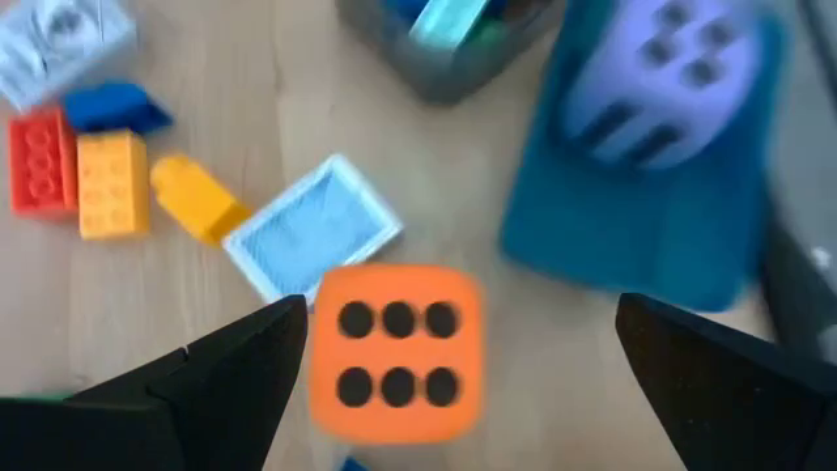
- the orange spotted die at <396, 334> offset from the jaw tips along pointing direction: 67 mm
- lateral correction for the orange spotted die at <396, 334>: Left
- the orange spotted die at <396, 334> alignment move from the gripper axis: Left by 21 mm / down by 52 mm
